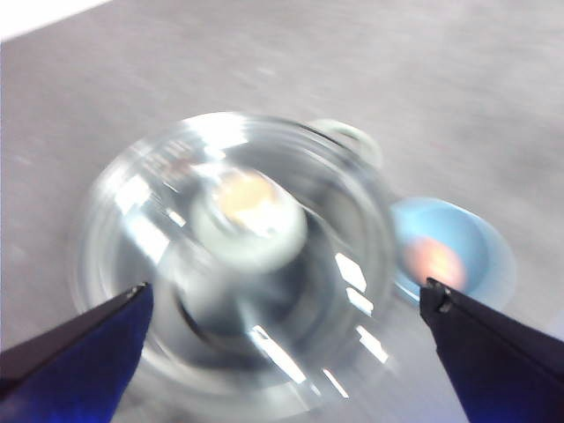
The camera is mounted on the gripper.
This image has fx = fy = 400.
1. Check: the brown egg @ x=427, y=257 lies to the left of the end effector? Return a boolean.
False
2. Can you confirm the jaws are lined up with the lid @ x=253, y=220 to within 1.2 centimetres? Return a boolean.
False
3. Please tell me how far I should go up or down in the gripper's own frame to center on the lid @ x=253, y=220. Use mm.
Down by 21 millimetres.
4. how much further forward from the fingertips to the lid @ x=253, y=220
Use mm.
118 millimetres.
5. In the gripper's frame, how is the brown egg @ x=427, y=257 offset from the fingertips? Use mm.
Right by 147 millimetres, down by 122 millimetres, forward by 266 millimetres.
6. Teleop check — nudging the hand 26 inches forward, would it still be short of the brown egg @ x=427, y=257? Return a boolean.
False
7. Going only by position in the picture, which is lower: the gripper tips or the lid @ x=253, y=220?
The gripper tips.
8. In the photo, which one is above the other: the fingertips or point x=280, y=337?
The fingertips.
